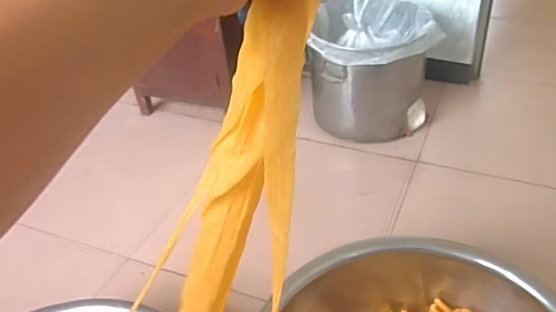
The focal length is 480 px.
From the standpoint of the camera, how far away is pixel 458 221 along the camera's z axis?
50.77 inches

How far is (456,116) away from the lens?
1.738 m

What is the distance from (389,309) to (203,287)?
0.686 metres

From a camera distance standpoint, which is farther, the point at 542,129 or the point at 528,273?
the point at 542,129

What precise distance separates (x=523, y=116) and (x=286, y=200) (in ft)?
5.499

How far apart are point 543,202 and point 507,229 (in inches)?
6.68

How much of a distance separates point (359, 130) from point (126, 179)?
0.901 metres

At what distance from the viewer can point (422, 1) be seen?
1755 mm

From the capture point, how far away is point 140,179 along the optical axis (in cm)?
187.7

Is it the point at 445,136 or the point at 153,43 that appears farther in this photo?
the point at 445,136

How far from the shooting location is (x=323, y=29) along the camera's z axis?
1.643 m

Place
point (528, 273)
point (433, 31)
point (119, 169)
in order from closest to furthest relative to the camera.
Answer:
point (528, 273) < point (433, 31) < point (119, 169)

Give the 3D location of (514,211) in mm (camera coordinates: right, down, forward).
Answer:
(684, 160, 1303)

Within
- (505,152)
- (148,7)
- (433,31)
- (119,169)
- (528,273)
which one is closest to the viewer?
(148,7)

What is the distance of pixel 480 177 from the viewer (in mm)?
1413

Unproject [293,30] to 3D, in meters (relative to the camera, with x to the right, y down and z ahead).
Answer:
(0.010, -0.081, 0.308)

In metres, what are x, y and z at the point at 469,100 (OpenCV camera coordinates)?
(0.770, -0.224, 1.832)

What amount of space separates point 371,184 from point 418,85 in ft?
1.272

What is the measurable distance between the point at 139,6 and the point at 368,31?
161.9 centimetres

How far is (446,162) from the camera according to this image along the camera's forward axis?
1.518 metres

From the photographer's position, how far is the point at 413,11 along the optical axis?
1.587 meters

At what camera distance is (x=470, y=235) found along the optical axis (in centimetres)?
125.7

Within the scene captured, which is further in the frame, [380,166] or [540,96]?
[540,96]
